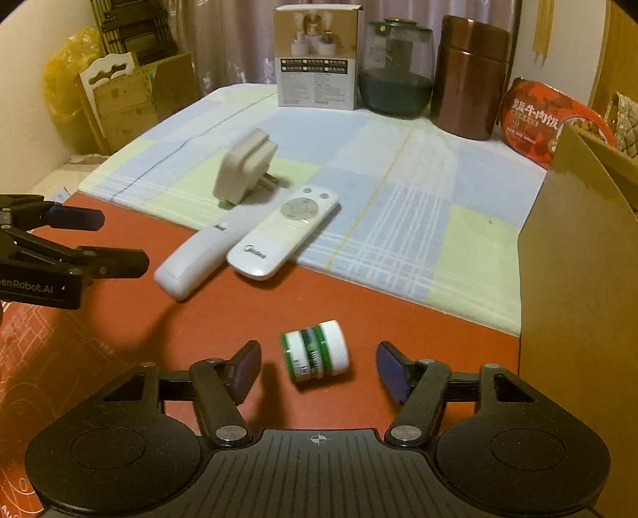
which one is more distant the red mat located at (223, 319) or the bottle located at (315, 350) Answer: the red mat
Need the camera-distance difference: the surface at (137, 289) minus the box located at (574, 279). Answer: about 9.6 centimetres
I'd like the distance from the camera to the surface at (216, 85). Answer: about 142.7 centimetres
Checking: how far is the surface at (367, 224) from my camera right now? Answer: about 25.4 centimetres
how far away is the surface at (215, 261) from the camera in this shot Answer: about 22.1 centimetres
